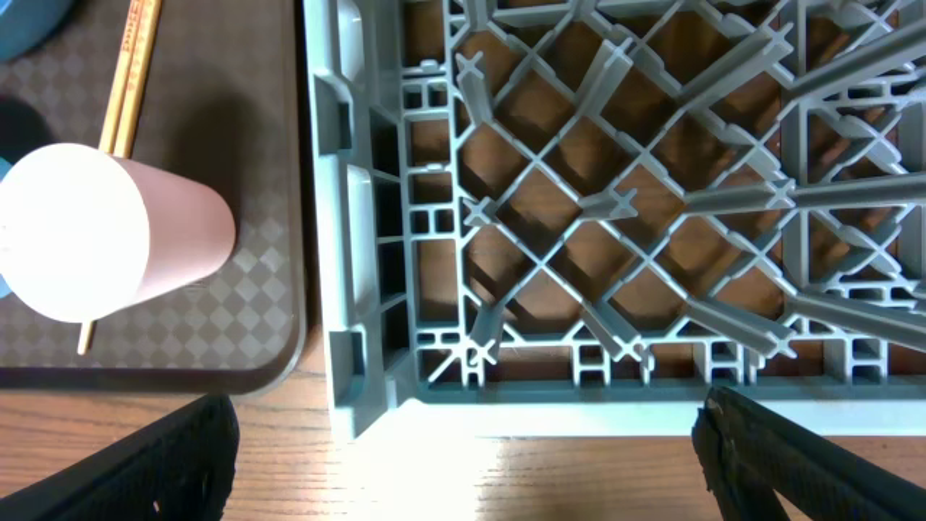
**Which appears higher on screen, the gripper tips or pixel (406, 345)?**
pixel (406, 345)

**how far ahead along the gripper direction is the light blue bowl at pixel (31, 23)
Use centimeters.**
21.7 cm

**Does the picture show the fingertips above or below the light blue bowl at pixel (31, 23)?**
below

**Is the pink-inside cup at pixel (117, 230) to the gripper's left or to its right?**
left

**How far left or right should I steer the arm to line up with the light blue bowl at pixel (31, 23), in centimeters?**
left 24.0 cm

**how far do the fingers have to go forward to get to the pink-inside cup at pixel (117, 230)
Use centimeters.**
11.1 cm

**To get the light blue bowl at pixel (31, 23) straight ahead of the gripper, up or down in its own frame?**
up

